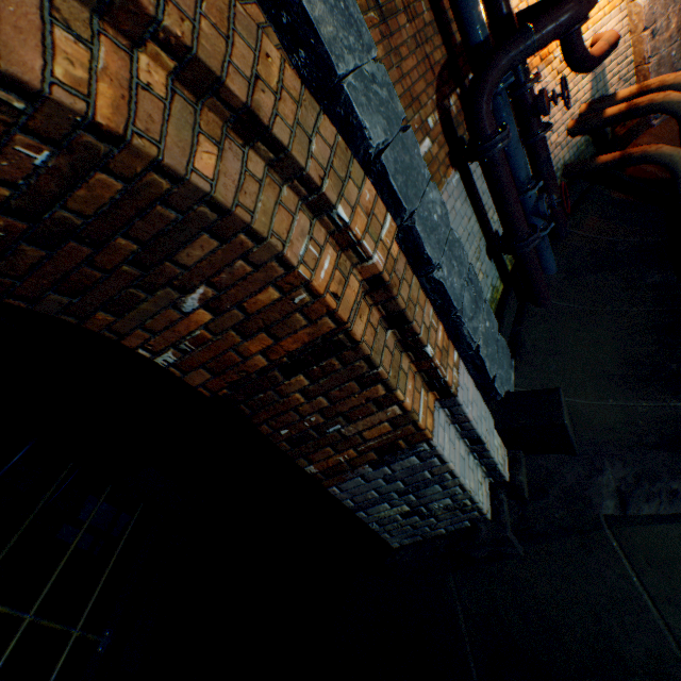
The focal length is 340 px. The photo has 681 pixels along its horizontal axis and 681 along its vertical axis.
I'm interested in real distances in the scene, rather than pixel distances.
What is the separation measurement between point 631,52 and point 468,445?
6003mm

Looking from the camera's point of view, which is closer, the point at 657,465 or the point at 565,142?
the point at 657,465

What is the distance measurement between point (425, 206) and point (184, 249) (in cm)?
159

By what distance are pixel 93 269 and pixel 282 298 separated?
2.19ft

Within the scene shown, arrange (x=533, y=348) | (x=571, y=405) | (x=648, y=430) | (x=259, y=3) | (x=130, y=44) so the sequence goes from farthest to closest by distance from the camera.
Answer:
(x=533, y=348) > (x=571, y=405) > (x=648, y=430) > (x=259, y=3) > (x=130, y=44)

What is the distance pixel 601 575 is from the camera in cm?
235

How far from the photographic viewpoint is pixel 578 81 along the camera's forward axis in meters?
4.46

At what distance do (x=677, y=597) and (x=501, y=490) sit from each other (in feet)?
3.55

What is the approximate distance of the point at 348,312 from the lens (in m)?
1.57

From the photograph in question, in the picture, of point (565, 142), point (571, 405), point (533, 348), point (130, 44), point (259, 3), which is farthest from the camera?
point (565, 142)

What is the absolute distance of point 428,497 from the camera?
7.95 feet

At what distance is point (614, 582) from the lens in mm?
2299

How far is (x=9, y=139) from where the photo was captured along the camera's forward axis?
77 centimetres

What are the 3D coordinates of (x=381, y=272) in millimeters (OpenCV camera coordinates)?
(201, -331, 1668)

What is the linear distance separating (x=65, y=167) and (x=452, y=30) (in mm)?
3814

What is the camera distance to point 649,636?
2.07 meters

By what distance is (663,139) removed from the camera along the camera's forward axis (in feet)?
16.0

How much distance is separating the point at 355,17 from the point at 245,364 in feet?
6.53

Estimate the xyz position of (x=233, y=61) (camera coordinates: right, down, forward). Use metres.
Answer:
(-0.34, -0.88, 1.08)

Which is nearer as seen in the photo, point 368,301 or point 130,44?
point 130,44

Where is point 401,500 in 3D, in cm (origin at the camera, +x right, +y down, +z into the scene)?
(44, 115, 244)

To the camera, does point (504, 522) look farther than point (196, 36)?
Yes

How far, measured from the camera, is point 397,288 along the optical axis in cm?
180
